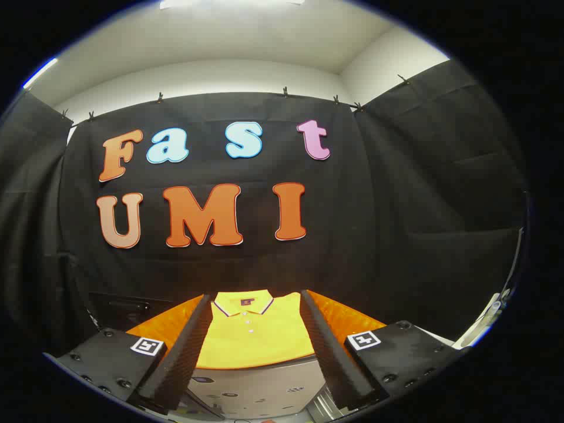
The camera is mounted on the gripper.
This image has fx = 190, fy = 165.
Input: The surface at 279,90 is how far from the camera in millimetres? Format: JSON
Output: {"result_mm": 1179}
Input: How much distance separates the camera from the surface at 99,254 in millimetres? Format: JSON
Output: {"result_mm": 665}
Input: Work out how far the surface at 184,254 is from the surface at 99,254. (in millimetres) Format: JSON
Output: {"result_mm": 538}
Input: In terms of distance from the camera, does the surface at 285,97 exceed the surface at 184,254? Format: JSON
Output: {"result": true}
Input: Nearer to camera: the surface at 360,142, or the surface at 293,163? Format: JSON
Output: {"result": "surface at 293,163"}
